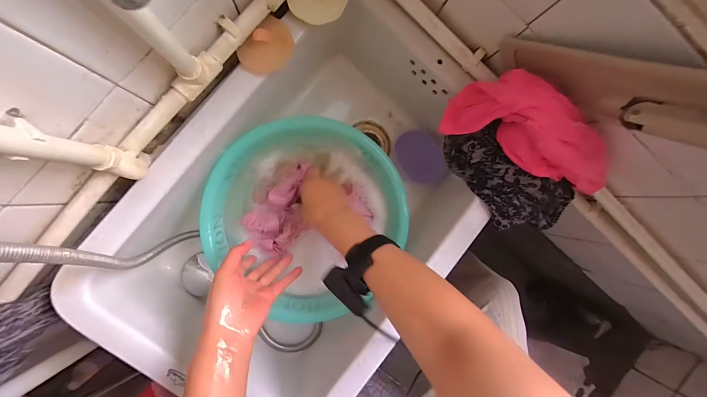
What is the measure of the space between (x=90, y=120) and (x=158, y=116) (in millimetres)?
64

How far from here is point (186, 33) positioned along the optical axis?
0.33m

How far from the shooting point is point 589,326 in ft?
2.92

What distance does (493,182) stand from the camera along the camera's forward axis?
0.43 metres

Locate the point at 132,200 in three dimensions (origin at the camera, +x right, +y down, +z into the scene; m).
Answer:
(-0.276, 0.002, 0.381)

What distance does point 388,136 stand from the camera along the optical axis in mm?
615

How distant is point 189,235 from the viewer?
527 mm

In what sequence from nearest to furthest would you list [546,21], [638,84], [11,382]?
[638,84], [546,21], [11,382]

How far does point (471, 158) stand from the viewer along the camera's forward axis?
432 millimetres

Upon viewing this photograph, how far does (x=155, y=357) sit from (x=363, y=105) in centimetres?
52.1

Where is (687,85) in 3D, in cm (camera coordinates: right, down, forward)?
(30.4, -10.3, 27.8)

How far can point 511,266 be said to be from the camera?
3.599ft

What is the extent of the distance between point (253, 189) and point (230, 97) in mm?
185

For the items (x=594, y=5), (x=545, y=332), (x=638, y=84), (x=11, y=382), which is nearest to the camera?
(x=638, y=84)

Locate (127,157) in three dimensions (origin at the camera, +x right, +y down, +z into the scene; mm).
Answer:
(-252, -46, 340)

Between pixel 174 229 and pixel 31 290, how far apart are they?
0.581ft

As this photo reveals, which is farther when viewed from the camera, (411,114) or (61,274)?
(411,114)

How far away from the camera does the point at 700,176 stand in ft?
1.15

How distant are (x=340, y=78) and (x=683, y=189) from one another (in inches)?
20.90

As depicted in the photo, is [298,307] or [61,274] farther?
[298,307]

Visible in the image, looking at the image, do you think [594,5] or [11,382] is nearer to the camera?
[594,5]

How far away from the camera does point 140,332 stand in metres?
0.38

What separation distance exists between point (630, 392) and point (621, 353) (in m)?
0.09
